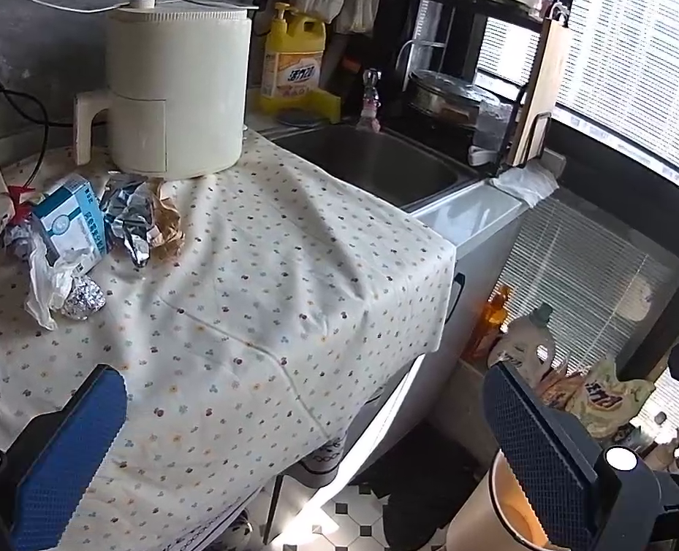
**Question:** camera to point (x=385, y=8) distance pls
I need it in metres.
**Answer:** Approximately 0.922 metres.

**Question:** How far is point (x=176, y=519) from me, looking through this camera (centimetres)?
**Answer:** Approximately 39.3 centimetres.

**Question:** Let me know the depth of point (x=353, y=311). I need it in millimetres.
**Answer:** Approximately 485 millimetres.

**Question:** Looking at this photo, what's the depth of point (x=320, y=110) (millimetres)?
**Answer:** Approximately 945 millimetres.

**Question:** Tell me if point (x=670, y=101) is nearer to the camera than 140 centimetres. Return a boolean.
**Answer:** True

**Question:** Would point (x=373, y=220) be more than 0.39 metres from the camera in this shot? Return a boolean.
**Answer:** True

